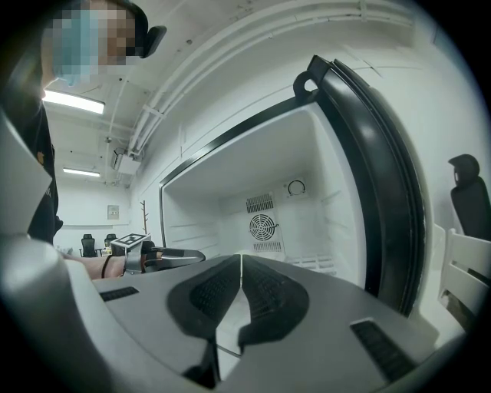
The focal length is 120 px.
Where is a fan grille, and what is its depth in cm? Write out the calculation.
Pixel: (262, 227)
Endpoints: (252, 217), (271, 236)
Size in the image = √((271 - 252)² + (236 - 217)²) = 27 px
Physical size ≈ 8.1 cm
Distance from the camera = focal length × physical size / size in the image = 120 × 8.1 / 27 = 36.0 cm
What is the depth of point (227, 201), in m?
0.422
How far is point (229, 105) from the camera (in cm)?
112.3
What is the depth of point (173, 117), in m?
1.864
